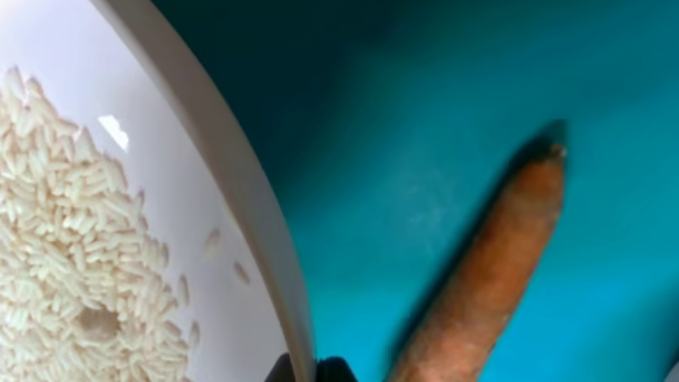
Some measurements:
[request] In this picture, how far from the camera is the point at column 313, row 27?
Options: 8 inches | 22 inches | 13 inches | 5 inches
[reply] 5 inches
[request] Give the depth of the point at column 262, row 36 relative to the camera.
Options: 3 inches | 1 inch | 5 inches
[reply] 5 inches
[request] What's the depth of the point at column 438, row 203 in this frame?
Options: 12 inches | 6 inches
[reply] 6 inches
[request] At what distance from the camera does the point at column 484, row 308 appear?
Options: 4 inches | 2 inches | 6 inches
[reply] 6 inches
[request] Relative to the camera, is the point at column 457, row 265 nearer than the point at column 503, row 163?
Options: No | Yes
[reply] No
